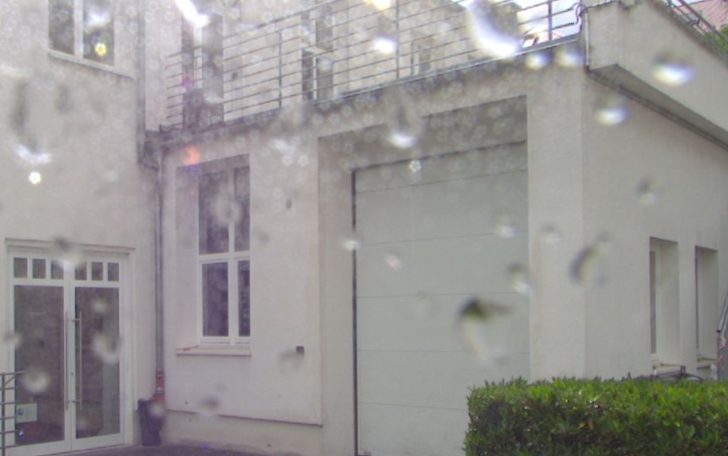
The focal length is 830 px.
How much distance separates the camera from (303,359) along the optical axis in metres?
9.74

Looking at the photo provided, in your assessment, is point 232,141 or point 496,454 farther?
point 232,141

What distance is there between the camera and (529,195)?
362 inches

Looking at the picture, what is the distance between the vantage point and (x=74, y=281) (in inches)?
401

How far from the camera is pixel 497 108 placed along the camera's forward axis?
8.89 metres

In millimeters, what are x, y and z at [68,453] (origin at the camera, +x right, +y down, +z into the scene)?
(-3650, 2699, 9776)

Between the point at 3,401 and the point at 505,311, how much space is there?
18.8ft

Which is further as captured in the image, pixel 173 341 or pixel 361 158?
pixel 173 341

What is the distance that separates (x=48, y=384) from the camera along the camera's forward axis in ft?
40.5

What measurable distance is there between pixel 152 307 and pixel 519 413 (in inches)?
251

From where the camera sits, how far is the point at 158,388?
10768 mm

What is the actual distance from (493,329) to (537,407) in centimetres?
321

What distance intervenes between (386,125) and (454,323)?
2212 millimetres

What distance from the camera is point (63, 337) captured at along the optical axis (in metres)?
11.8

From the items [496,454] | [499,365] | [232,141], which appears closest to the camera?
[496,454]

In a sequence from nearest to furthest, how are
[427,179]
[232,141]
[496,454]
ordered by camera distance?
[496,454], [427,179], [232,141]

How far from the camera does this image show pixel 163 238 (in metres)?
11.2

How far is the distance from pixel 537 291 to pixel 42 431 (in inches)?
299

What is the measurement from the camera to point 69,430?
9915mm

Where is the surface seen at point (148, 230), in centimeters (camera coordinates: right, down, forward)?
(-294, 1, 1120)

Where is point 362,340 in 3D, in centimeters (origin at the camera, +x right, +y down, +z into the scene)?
(-2, 130, 1016)

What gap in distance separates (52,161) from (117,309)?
220 cm

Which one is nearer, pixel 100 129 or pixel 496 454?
pixel 496 454
